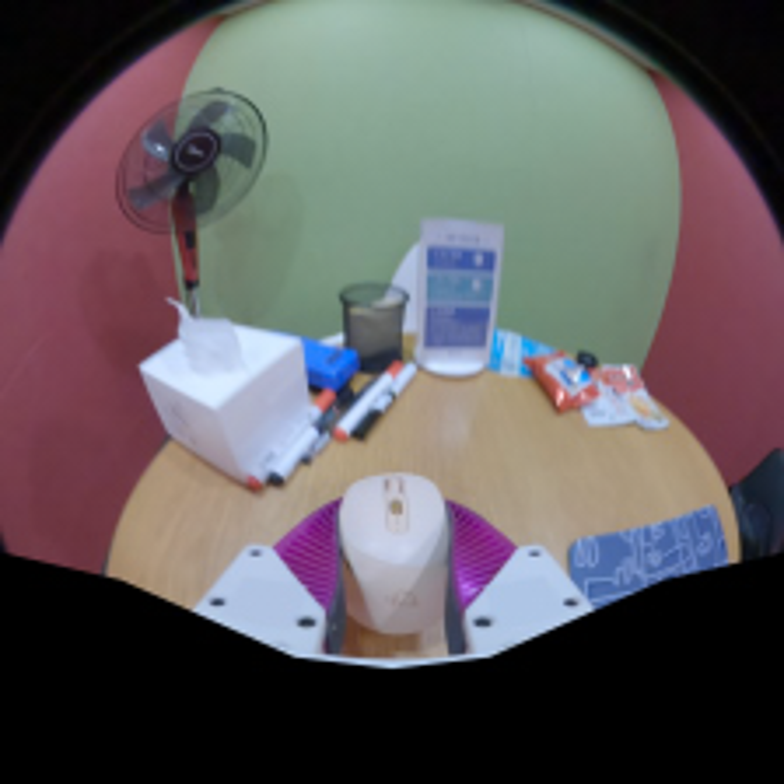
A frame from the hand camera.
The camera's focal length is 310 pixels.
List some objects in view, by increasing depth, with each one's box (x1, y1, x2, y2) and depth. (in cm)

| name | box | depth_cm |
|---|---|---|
| white tissue box | [140, 326, 308, 483] | 21.8 |
| white sign stand | [413, 220, 504, 378] | 33.8 |
| blue whiteboard eraser | [301, 336, 360, 388] | 34.7 |
| red snack packet | [525, 350, 598, 413] | 37.0 |
| light blue packet | [486, 329, 553, 378] | 47.3 |

